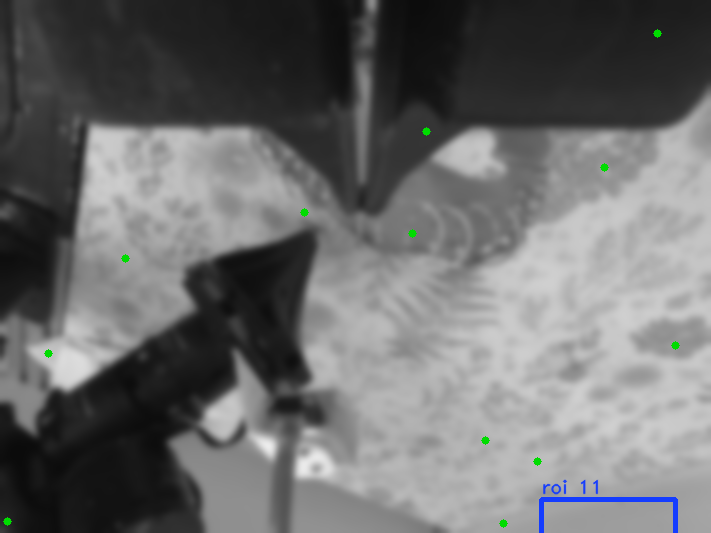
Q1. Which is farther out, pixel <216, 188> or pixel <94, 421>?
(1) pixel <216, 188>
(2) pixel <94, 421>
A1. (1)

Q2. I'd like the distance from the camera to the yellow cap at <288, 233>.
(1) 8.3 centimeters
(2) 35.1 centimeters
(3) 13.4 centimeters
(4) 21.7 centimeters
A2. (2)

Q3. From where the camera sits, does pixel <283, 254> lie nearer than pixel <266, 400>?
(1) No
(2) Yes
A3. (1)

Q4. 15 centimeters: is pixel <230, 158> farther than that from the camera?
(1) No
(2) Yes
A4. (2)

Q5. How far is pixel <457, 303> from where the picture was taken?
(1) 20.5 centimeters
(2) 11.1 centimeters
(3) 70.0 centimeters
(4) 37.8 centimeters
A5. (4)

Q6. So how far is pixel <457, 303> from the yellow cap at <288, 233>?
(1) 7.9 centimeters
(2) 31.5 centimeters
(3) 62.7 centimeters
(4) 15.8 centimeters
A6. (4)

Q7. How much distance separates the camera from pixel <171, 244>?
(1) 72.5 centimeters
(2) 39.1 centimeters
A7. (2)

